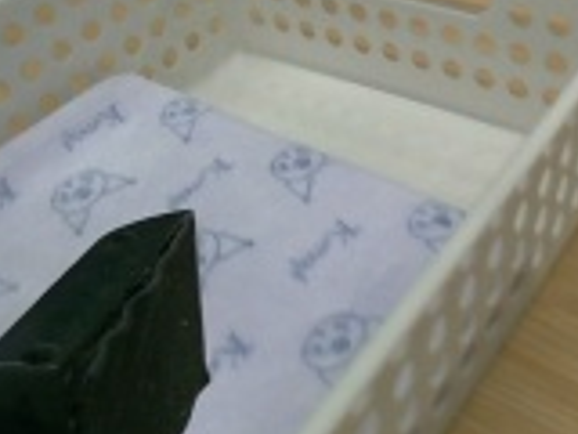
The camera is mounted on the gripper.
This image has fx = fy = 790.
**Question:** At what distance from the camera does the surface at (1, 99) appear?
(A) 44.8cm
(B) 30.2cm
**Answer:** (B) 30.2cm

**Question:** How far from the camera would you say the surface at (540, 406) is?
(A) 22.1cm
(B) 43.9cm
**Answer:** (A) 22.1cm

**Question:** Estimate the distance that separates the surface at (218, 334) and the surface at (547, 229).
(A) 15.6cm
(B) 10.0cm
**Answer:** (B) 10.0cm

